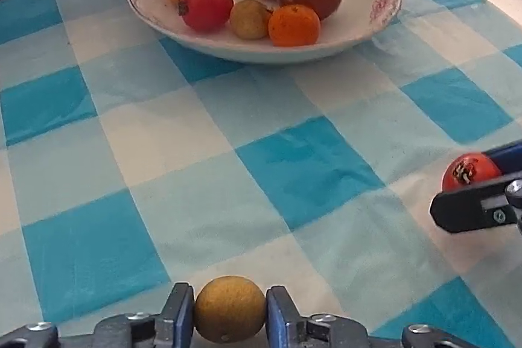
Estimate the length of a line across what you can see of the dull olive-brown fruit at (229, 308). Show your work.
Physical size: about 2.2 cm
Edges: (229, 275), (229, 342)
Size in the image = 342 - 275 = 67 px
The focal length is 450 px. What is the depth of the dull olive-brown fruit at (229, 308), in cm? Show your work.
Distance = focal length * physical size / size in the image = 450 * 2.2 / 67 = 14.8 cm
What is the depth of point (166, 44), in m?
0.286
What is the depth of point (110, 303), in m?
0.177
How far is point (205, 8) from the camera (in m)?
0.264
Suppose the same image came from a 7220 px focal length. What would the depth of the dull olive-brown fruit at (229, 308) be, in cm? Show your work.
Distance = focal length * physical size / size in the image = 7220 * 2.2 / 67 = 237.1 cm
